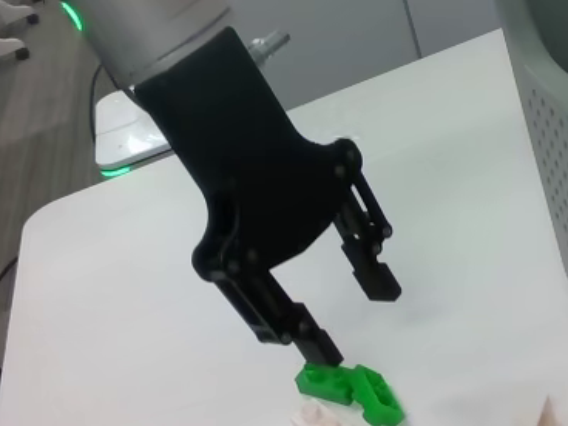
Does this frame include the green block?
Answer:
Yes
